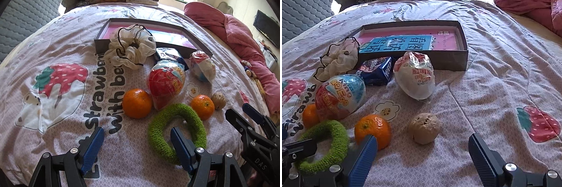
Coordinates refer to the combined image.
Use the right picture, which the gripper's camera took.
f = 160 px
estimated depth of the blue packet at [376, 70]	21.7 cm
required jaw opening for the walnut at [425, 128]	3.4 cm
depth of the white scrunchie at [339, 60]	21.1 cm
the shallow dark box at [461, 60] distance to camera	24.9 cm
